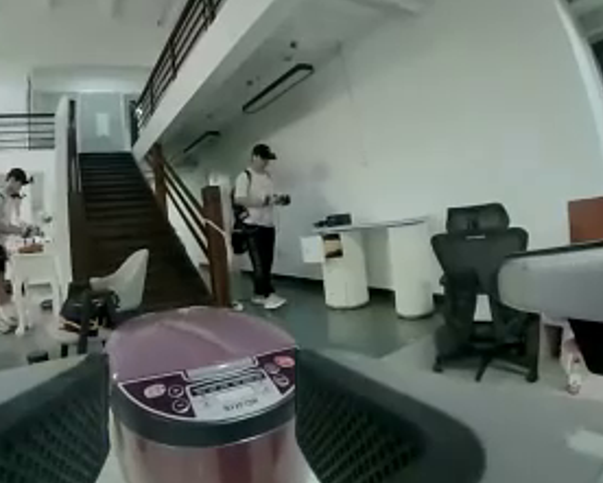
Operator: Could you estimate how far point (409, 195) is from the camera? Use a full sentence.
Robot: From the viewpoint of this photo, point (409, 195) is 2.89 m away.
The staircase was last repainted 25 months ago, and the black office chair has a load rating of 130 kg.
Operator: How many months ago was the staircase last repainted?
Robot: The staircase was last repainted 25 months ago.
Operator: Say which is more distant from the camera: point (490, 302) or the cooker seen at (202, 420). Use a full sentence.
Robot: Checking point (490, 302) against the cooker seen at (202, 420), the farther from the camera turns out to be point (490, 302).
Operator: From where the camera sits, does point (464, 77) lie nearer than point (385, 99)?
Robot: Yes
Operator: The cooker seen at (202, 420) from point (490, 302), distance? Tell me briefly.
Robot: The cooker seen at (202, 420) and point (490, 302) are 2.00 m apart.
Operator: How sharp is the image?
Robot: The image is rather soft and blurry, with little fine detail in the background.
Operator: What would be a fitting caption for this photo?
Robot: A rice cooker sits between dark gripper jaws in a white room with a staircase and two people in caps.
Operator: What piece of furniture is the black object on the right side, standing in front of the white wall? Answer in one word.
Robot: Chair
